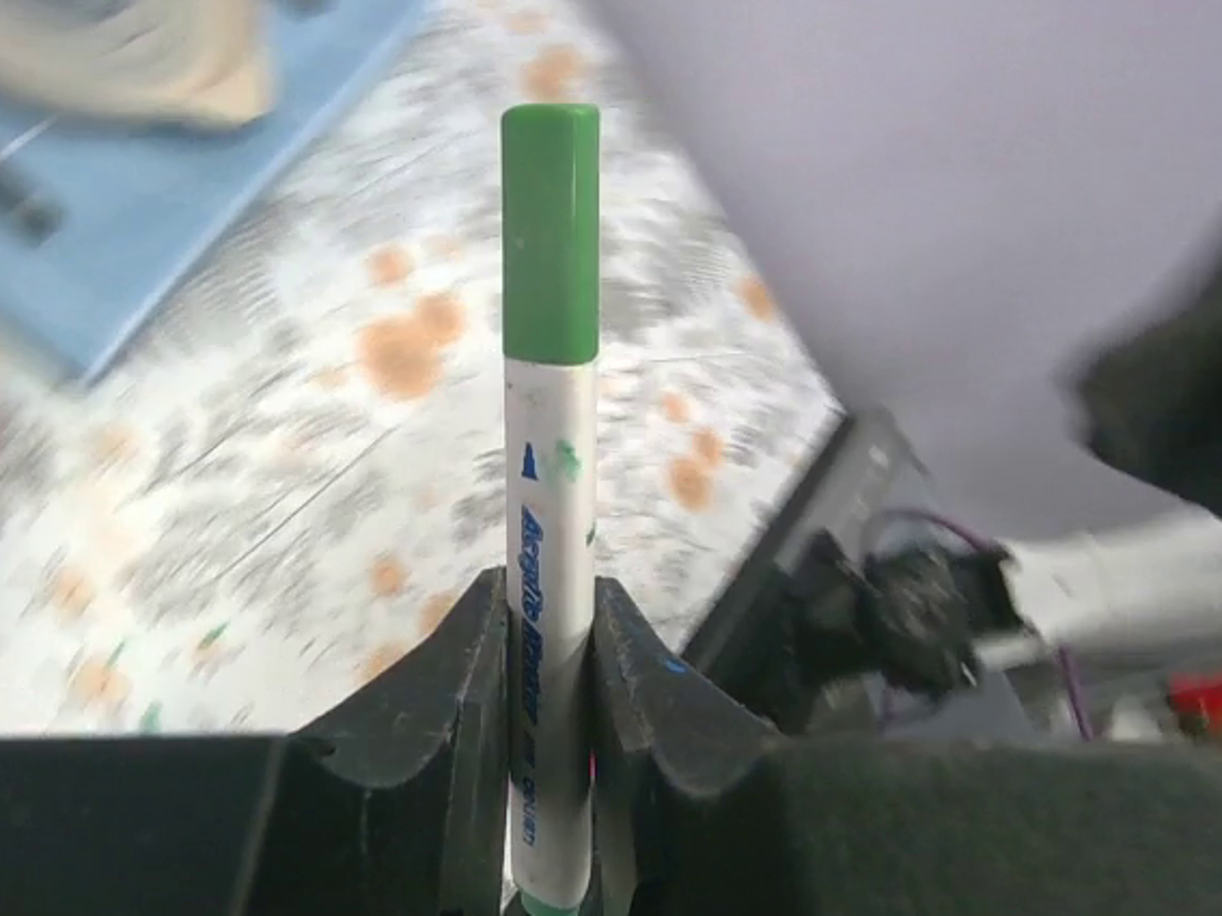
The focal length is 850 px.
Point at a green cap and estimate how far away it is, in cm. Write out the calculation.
Position in the image: (548, 139)
Edge pixels: (550, 106), (550, 363)
Size in pixels = 363 - 106 = 257 px
Actual size ≈ 3.0 cm
Distance from the camera = focal length * actual size / size in pixels = 850 * 3.0 / 257 = 9.9 cm
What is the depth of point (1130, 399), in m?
0.23
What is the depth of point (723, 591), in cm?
55.7
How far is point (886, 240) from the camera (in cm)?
69.1
